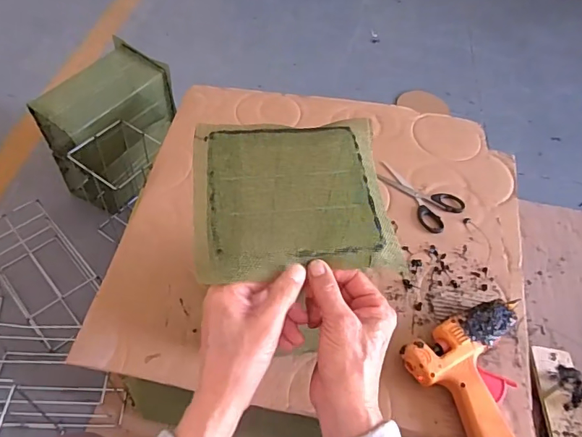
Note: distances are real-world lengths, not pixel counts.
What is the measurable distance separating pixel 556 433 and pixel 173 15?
5.122 ft

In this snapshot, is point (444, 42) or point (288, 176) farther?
point (444, 42)

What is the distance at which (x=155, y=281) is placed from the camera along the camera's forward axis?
2.018ft

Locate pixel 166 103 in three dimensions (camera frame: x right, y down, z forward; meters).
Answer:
(-0.281, -0.259, 1.030)

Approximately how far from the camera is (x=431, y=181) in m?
0.753

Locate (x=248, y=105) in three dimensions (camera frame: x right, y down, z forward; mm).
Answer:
(-79, -207, 846)

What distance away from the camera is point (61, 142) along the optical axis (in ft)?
3.367

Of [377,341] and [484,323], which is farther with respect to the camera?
[484,323]

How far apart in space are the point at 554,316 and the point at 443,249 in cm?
51.6

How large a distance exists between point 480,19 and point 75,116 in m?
1.550

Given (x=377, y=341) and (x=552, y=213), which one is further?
(x=552, y=213)

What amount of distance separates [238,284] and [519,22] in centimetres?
193.7

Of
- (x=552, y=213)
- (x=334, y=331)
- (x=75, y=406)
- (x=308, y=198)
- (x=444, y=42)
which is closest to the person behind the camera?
(x=334, y=331)

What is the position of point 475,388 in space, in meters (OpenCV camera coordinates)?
(0.209, 0.194, 0.533)

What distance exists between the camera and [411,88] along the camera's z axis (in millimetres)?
1498

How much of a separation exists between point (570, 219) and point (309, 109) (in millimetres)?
771

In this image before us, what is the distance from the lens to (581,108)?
1.437 m

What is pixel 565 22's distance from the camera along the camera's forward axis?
1.896 metres

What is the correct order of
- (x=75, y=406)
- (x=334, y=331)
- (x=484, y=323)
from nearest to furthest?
(x=334, y=331) < (x=484, y=323) < (x=75, y=406)

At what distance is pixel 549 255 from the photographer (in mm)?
1118

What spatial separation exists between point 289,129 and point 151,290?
30.2 centimetres

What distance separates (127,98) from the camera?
0.924m

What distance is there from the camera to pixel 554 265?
3.610ft
